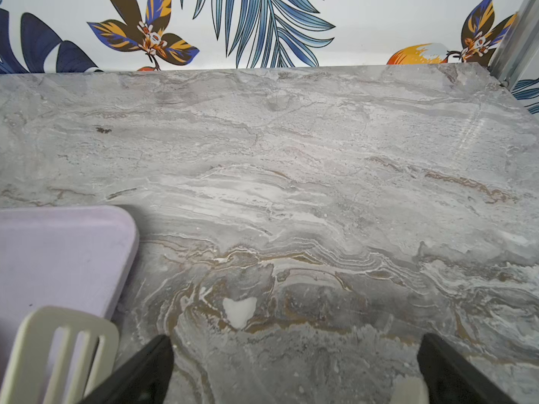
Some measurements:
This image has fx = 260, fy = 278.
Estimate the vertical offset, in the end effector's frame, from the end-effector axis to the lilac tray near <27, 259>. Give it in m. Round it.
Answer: Go 0.02m down.
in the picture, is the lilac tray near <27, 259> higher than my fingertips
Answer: Yes.
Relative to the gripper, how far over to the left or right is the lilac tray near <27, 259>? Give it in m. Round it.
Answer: 0.19m left or so.
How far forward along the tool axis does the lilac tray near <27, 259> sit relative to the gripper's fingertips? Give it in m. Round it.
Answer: Estimated 0.08m.
